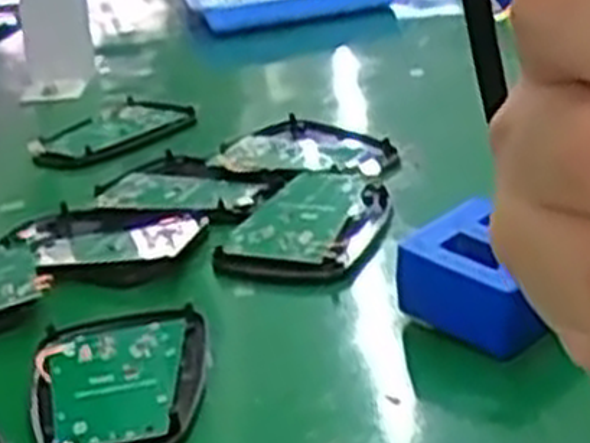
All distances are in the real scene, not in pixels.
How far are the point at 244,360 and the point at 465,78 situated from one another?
0.328 meters

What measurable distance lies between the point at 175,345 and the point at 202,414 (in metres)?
0.046

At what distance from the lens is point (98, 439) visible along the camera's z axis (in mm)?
386

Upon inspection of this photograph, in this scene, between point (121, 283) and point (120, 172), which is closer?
point (121, 283)

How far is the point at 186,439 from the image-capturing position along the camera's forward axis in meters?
0.387

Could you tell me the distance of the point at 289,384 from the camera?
422mm

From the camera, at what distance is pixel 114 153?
2.149ft

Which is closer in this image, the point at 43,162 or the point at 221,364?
the point at 221,364

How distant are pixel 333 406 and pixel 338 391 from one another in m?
0.013

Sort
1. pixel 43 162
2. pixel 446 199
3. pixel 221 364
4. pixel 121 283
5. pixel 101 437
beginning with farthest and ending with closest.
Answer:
pixel 43 162, pixel 446 199, pixel 121 283, pixel 221 364, pixel 101 437

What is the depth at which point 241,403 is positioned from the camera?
0.411m

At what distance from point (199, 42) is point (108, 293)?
1.337 ft

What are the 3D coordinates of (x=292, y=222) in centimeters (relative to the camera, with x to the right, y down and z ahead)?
(-0.1, 0.1, 51.7)

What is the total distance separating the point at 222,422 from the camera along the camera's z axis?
39.7cm

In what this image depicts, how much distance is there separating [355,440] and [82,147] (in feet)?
1.105

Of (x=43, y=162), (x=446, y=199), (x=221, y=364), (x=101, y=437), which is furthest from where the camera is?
(x=43, y=162)

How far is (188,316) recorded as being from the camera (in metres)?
0.457

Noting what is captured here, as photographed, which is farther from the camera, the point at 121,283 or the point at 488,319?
the point at 121,283

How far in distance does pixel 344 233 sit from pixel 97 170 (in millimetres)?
185

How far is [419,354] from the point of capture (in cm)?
43.2

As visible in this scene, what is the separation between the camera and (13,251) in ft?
1.735

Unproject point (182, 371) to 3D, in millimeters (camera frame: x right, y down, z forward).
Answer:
(-41, 54, 422)

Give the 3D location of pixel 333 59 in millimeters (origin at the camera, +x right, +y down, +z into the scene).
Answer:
(31, -128, 902)
